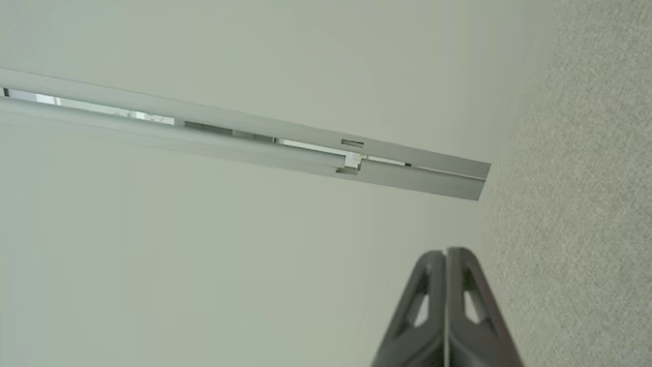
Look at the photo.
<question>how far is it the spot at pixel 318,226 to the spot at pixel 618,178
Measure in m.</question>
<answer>around 0.676 meters</answer>
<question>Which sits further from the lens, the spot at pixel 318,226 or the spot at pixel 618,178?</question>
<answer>the spot at pixel 318,226</answer>
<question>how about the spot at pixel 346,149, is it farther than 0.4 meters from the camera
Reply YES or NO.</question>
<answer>YES</answer>
